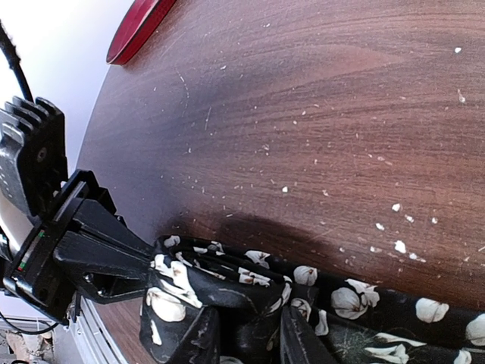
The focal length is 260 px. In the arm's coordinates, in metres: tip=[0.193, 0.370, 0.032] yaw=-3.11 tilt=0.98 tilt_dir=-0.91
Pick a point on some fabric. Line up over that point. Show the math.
Fabric: at (221, 303)
Going straight down, the gripper lands at: (250, 319)
Error right in the picture ≈ -0.004 m
Error up in the picture ≈ 0.007 m
Picture right, in the arm's axes = (cos(yaw), sin(yaw)) = (cos(-3.11), sin(-3.11)) = (-1.000, -0.032)
Picture up, in the arm's axes = (-sin(yaw), cos(yaw)) = (0.032, -1.000)
Move = error right × picture right + error up × picture up = -0.004 × (-1.000, -0.032) + 0.007 × (0.032, -1.000) = (0.004, -0.007) m
Target = tip + move = (0.193, 0.370) + (0.004, -0.007) = (0.197, 0.363) m
Distance to move = √(0.004² + (-0.007)²) = 0.008 m
Already lined up (within 0.02 m)? 0.008 < 0.02, so yes
